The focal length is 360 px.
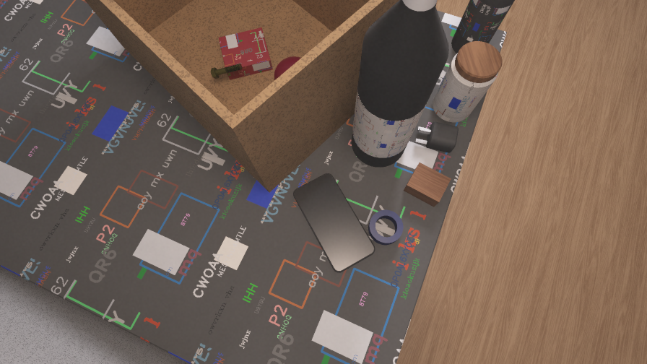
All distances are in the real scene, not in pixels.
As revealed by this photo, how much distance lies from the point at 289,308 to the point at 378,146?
26.1 centimetres

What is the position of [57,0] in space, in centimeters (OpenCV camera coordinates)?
(-51.9, -35.4, 70.1)

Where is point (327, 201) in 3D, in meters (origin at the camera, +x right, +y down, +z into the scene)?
(0.006, 0.029, 0.551)

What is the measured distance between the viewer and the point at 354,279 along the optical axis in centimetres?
52.1

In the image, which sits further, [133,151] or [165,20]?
[165,20]

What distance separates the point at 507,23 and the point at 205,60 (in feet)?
4.137

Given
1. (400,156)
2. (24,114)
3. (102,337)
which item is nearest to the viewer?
(102,337)

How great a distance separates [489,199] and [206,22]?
38.70 inches

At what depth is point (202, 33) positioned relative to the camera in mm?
664

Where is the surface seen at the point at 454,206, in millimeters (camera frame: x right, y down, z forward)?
(428, 81, 1173)

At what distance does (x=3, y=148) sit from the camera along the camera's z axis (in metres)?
0.602

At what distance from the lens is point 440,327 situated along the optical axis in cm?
105.9

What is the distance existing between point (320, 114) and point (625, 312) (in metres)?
1.159

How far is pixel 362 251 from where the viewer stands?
0.525 meters

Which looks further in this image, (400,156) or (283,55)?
(283,55)

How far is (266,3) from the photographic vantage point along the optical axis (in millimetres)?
682

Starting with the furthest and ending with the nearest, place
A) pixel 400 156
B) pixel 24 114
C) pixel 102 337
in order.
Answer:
pixel 24 114
pixel 400 156
pixel 102 337

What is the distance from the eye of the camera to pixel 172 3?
26.02 inches

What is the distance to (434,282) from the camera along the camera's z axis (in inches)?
43.27

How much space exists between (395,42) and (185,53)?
46.1 centimetres

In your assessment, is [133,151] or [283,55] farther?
[283,55]

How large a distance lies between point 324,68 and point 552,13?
144.3 centimetres

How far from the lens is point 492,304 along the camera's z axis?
107.5 centimetres
